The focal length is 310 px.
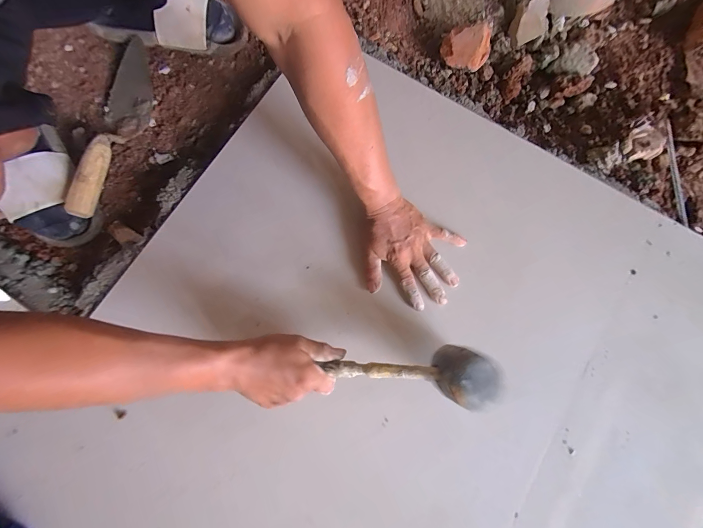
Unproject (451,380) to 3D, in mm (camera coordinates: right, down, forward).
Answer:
(103, 119, 315)

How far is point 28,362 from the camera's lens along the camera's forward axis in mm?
212

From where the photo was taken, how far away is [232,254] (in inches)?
17.43

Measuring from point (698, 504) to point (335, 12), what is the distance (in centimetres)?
66.6

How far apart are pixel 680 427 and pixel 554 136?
1.484 feet

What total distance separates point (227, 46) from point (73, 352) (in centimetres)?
52.1

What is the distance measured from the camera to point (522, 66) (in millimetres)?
537

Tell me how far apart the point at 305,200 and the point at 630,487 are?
0.553 m

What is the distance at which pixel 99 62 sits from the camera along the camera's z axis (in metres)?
0.534

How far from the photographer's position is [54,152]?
18.50 inches

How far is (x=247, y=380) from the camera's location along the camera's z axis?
318mm

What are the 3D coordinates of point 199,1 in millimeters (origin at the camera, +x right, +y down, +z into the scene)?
(-245, -423, 497)

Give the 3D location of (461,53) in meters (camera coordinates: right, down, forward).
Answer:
(0.189, -0.361, 0.529)

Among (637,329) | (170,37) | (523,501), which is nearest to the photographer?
(523,501)

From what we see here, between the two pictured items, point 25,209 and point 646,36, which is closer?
point 25,209

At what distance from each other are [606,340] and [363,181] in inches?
15.59

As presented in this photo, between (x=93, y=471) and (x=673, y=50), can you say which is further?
(x=673, y=50)

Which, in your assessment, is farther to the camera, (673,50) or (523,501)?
(673,50)

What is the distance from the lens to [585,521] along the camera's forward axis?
0.368 m

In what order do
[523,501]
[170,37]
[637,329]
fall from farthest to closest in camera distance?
[170,37] > [637,329] > [523,501]

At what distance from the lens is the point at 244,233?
45.1 cm

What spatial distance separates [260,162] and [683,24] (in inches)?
30.30

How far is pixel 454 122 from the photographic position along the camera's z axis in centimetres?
49.1
